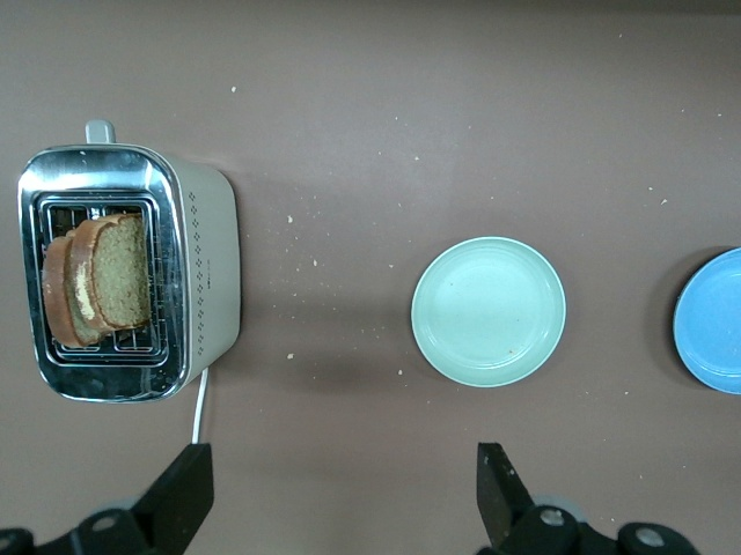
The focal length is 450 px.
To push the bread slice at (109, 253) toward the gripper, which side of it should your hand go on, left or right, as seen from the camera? left
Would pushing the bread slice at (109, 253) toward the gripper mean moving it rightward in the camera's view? yes
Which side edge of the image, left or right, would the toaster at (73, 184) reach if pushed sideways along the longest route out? right
